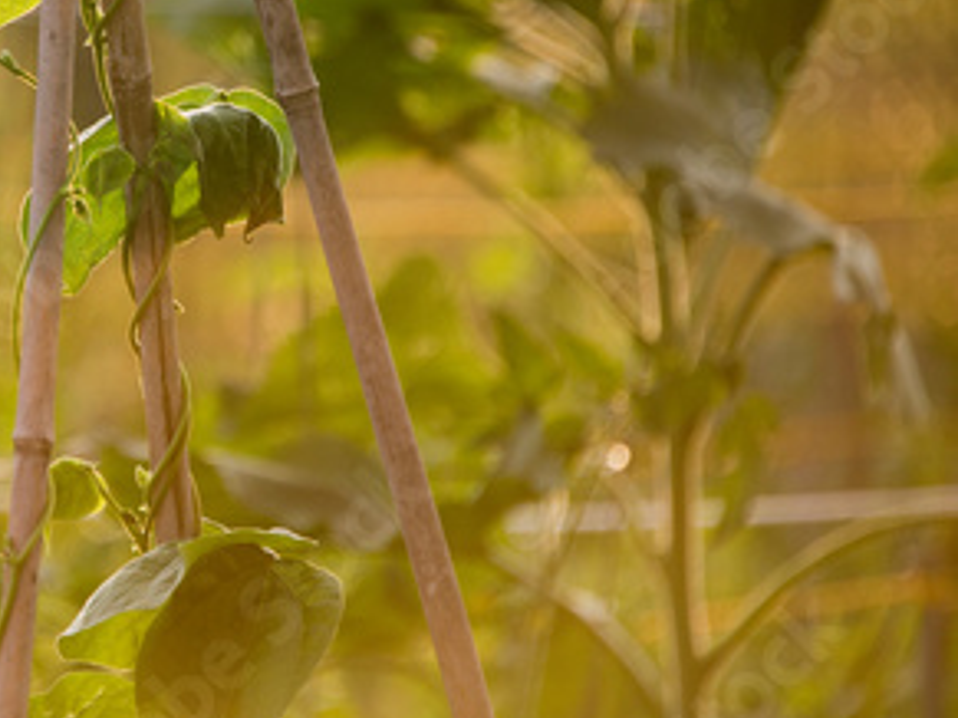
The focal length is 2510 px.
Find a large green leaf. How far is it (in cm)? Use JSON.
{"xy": [153, 591], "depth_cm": 99.1}
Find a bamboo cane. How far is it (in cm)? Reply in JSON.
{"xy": [136, 126], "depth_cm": 103.7}
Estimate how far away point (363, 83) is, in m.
1.527
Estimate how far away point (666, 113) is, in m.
1.401
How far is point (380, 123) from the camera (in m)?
1.549
